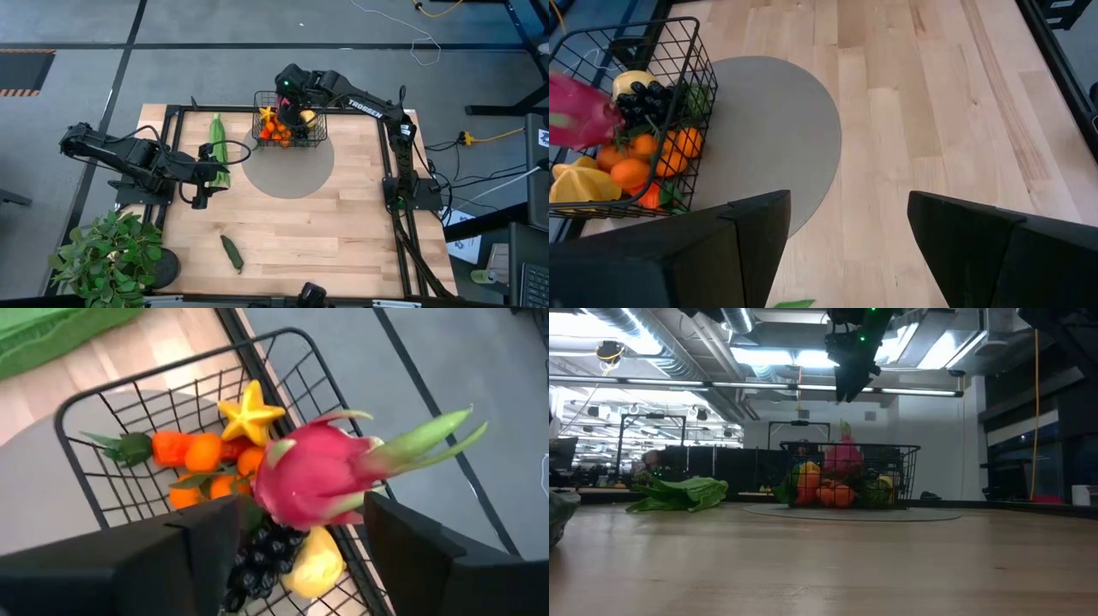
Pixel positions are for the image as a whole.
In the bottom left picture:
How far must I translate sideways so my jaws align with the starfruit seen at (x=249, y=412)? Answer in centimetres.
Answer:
left by 3.4
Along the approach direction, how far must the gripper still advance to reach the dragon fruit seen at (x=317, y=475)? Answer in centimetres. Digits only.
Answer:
6.2
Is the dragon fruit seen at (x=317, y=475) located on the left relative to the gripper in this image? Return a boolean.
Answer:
false
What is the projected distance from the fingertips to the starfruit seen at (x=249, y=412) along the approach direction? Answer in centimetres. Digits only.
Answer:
15.3
